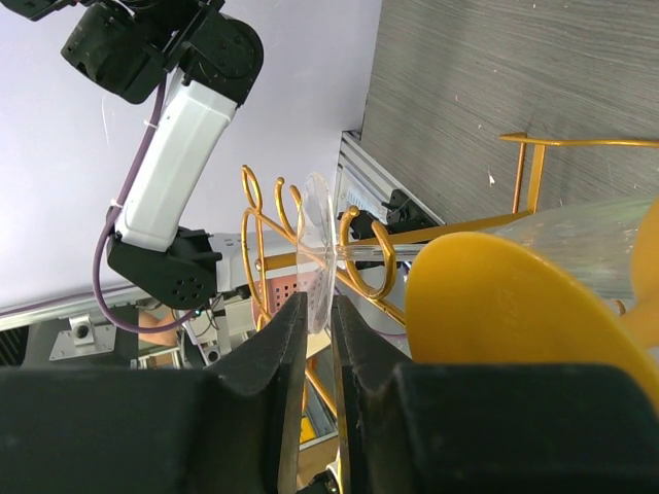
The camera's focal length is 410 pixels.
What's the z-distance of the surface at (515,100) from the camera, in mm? 452 millimetres
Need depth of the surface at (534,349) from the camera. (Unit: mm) 70 millimetres
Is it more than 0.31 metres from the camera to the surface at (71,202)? yes
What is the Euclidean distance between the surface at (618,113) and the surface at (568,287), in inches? 15.6 inches
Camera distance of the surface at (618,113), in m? 0.360 metres
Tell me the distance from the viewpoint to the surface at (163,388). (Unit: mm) 33 millimetres
